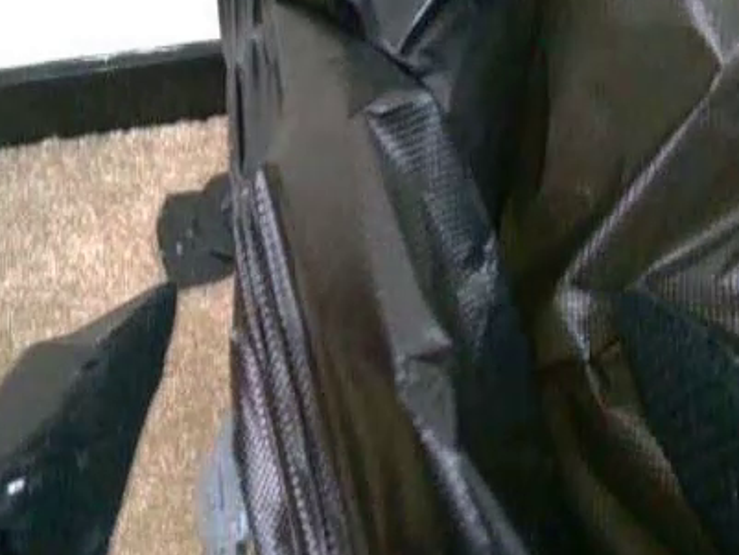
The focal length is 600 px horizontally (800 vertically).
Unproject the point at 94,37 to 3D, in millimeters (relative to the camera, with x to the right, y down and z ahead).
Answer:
(-180, -117, 391)

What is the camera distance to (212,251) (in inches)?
16.00

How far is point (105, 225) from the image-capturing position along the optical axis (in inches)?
15.94

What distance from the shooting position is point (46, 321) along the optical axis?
373 mm

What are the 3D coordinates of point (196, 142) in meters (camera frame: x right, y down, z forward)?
(-0.128, -0.074, 0.443)

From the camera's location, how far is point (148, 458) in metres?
0.35

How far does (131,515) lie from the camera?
13.24 inches

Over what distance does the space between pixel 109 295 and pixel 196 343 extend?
0.207ft

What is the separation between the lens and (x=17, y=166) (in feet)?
1.35

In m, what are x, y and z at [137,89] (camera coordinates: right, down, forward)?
(-0.164, -0.099, 0.423)

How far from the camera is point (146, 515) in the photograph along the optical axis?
0.34 meters

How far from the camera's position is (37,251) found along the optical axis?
1.279 feet

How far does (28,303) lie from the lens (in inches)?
14.77
